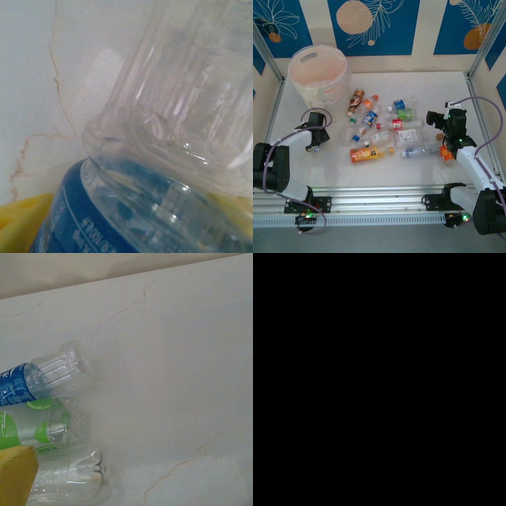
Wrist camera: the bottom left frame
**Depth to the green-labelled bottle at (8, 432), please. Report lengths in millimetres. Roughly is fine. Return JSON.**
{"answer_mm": 231}

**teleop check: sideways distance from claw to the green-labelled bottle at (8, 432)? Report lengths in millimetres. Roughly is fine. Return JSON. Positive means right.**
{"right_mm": -143}

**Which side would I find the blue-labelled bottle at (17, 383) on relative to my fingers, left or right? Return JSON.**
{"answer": "left"}

